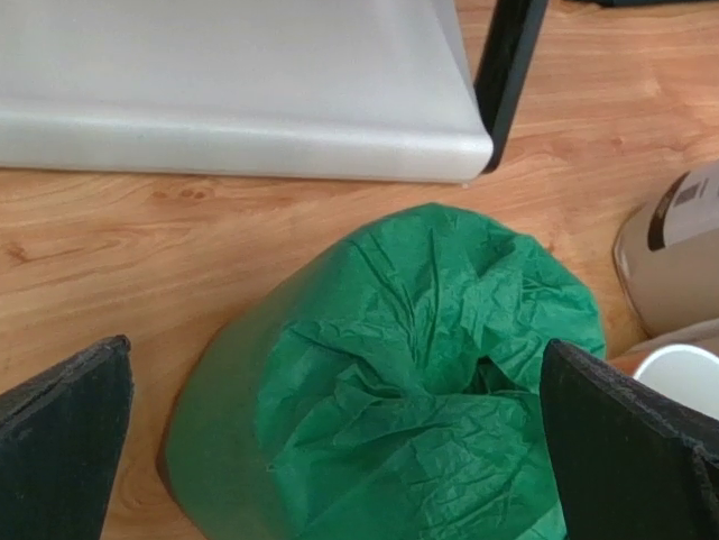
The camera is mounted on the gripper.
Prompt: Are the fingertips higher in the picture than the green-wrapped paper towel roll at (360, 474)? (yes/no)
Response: Yes

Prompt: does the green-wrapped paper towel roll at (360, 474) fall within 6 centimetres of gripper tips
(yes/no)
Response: Yes

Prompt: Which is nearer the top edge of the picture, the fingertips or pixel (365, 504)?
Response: The fingertips

